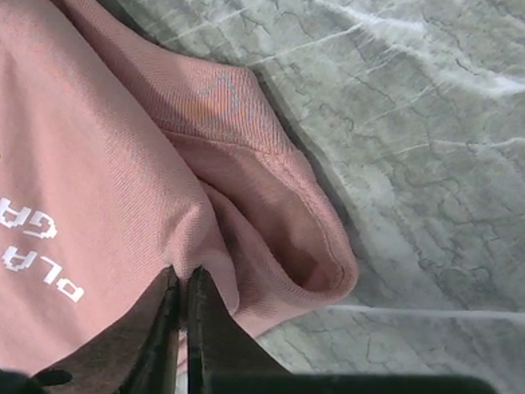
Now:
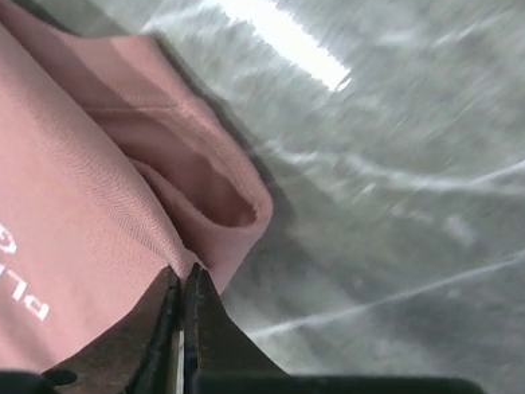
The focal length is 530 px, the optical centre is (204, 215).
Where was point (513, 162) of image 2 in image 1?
out of view
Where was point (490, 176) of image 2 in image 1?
out of view
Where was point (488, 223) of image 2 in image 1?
out of view
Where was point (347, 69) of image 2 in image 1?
out of view
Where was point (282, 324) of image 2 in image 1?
[472, 312]
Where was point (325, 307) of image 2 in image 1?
out of view
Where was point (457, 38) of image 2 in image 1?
out of view
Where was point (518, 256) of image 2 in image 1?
out of view
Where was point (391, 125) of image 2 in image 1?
out of view
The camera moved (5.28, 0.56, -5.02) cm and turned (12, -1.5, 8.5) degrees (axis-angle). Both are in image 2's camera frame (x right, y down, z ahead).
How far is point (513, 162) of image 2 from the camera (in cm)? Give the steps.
Match in image 1: out of view, so can't triangulate
Estimated depth ≈ 12.0 cm
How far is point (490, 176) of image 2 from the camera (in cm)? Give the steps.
Match in image 1: out of view, so can't triangulate
Estimated depth ≈ 12.4 cm
